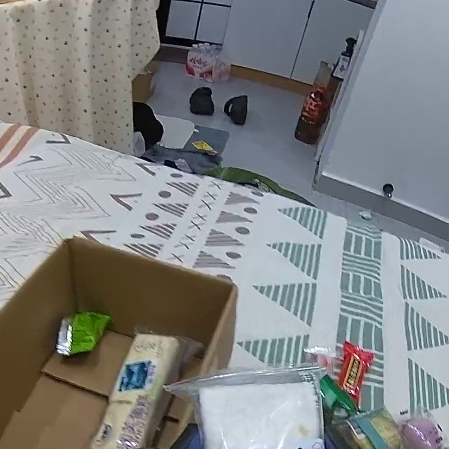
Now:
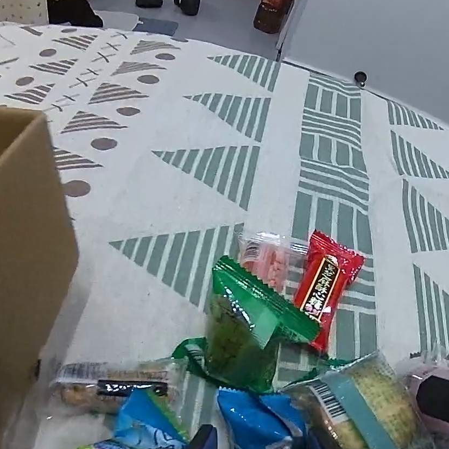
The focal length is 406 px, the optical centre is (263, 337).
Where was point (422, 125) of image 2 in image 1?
[424, 257]
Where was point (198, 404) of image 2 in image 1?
hidden
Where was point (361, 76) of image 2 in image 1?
[389, 188]
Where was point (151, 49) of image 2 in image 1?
[239, 201]
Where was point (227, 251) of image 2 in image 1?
[301, 351]
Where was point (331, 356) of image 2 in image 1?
[358, 408]
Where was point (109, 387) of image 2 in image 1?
hidden
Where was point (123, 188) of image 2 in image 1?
[239, 309]
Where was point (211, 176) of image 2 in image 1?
[289, 304]
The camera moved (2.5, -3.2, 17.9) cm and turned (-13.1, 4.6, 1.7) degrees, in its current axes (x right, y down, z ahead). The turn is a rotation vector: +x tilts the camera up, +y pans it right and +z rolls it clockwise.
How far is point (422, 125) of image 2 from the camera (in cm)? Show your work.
In image 1: (424, 257)
Lens distortion: too large to triangulate
Depth ≈ 35.7 cm
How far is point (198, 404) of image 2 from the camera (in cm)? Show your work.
In image 1: hidden, so can't triangulate
Depth ≈ 18.0 cm
